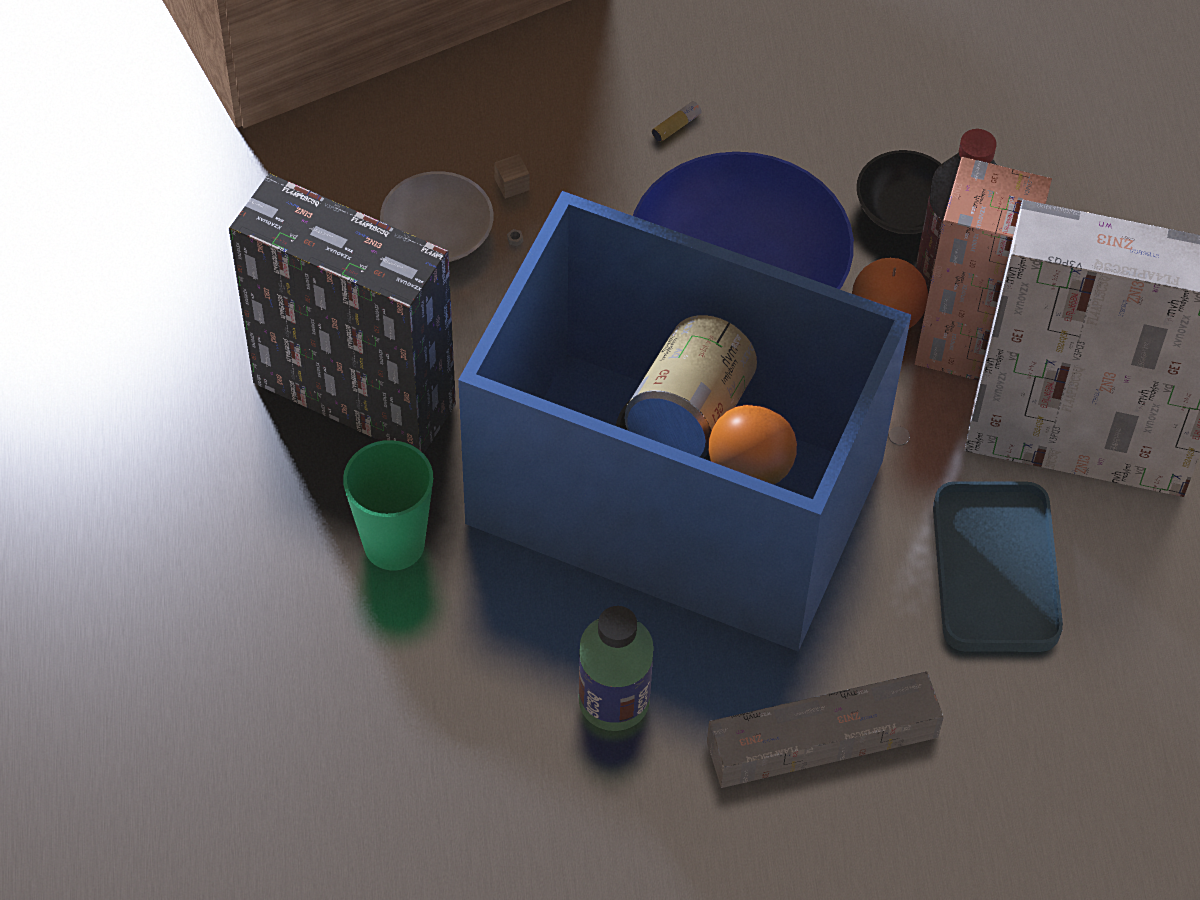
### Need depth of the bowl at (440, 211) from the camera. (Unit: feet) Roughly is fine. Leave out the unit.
8

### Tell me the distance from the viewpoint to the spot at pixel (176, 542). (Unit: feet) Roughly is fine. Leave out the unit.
8

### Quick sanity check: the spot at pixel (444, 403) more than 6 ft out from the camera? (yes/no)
Yes.

